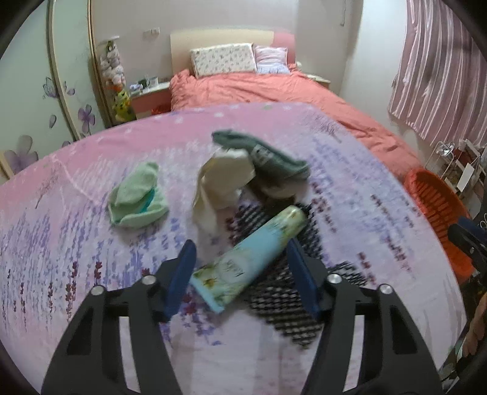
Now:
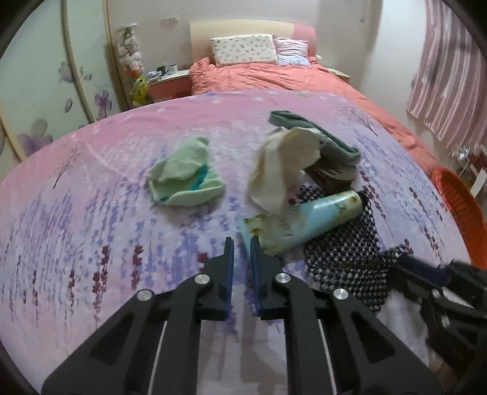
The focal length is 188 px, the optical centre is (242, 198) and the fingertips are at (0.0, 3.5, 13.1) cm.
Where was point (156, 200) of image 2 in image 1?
[113, 222]
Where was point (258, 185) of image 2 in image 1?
[199, 206]
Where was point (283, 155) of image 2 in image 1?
[209, 179]
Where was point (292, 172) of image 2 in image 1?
[221, 195]
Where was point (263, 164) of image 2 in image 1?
[199, 187]
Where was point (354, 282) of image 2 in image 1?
[285, 301]
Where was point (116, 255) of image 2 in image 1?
[82, 269]
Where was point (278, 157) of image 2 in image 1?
[206, 181]
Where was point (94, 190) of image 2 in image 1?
[67, 211]
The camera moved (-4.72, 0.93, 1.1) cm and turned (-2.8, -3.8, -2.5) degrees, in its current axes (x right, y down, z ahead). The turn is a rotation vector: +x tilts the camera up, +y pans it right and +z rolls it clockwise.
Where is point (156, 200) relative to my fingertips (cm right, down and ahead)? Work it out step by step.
Match in image 1: (113, 222)
Lens distortion: too large to triangulate
Depth: about 16.3 cm
Right of the camera: about -8.0 cm
Down from the camera: about 0.2 cm
From the fingertips = (right, down, depth) - fingertips = (-8.0, 0.2, 16.3) - (0.0, 3.5, 13.1) = (-8.0, -3.3, 3.2) cm
Would the fingertips close on that exact spot? no
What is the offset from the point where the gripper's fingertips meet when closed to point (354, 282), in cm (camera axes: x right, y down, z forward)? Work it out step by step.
Match in image 1: (285, 301)
Lens distortion: too large to triangulate
Depth: about 11.3 cm
Right of the camera: about 8.5 cm
Down from the camera: about 6.3 cm
From the fingertips = (right, down, depth) - fingertips = (8.5, 6.3, 11.3) - (0.0, 3.5, 13.1) = (8.5, 2.8, -1.8) cm
Would the fingertips close on that exact spot? no
